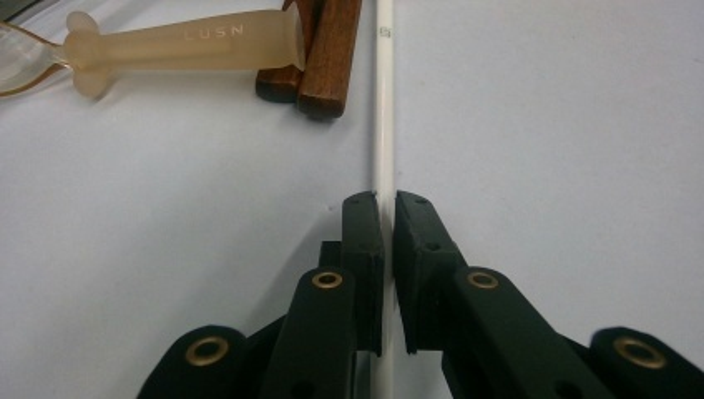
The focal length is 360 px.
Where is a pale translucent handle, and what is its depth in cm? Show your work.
Pixel: (248, 40)
Opposite edges: (65, 55), (303, 48)
Apparent span = √((303 − 65)² + (55 − 48)²) = 238 px
Actual span ≈ 7.8 cm
Depth = focal length × actual span ÷ apparent span = 360 × 7.8 ÷ 238 = 11.8 cm
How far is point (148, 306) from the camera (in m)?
0.102
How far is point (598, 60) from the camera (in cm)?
15.6
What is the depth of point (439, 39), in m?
0.154
